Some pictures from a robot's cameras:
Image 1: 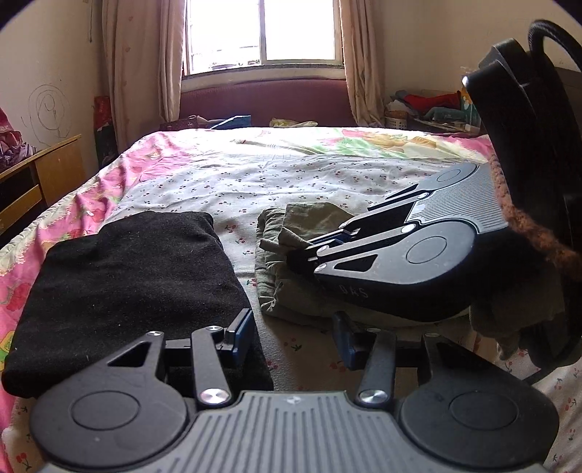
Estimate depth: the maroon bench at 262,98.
189.8cm
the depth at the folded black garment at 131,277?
19.9cm
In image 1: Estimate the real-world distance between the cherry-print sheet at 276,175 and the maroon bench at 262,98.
173.9cm
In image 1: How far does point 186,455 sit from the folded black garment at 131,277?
19.8cm
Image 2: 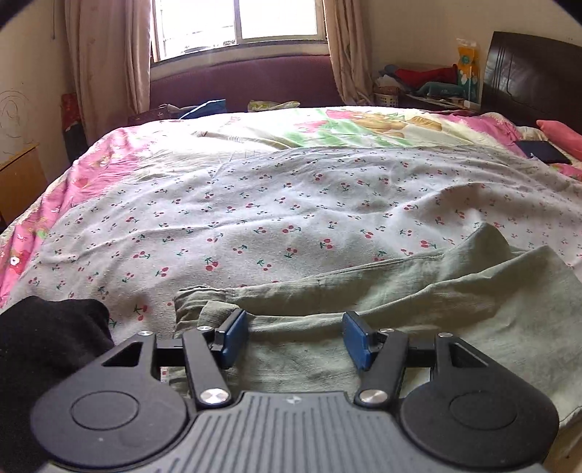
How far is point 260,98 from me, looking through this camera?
172.7cm
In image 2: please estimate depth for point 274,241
26.9cm
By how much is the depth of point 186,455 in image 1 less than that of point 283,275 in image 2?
19.5cm
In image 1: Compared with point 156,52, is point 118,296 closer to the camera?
yes
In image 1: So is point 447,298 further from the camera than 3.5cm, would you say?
yes
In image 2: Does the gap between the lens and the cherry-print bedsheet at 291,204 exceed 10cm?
yes
